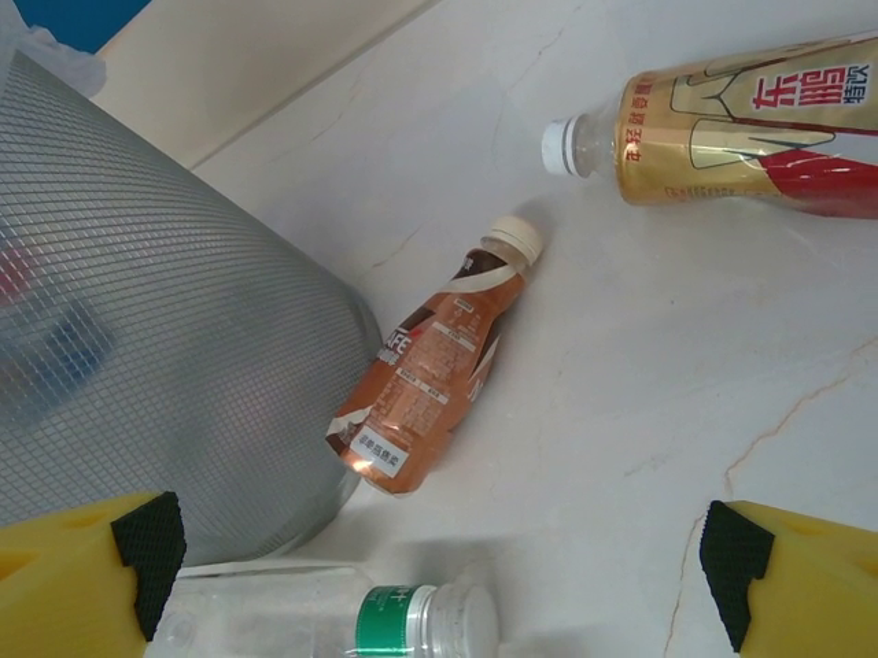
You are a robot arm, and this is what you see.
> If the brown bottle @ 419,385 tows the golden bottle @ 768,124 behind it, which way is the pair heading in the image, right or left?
left
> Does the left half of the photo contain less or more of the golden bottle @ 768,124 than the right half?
less
